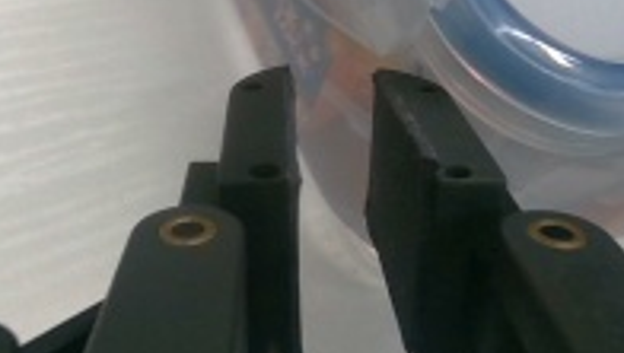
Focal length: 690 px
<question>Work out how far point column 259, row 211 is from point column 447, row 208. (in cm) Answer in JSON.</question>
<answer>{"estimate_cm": 2.3}</answer>
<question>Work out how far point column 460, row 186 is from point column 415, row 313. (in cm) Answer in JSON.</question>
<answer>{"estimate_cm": 1.8}</answer>
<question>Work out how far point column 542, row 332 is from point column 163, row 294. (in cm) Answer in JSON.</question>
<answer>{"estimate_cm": 3.7}</answer>
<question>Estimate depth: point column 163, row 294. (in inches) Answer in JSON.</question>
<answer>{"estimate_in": 2.7}</answer>
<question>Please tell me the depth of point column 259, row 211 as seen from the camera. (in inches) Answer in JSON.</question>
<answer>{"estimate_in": 3.4}</answer>
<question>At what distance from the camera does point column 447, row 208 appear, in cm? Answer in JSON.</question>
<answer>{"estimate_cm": 8.0}</answer>
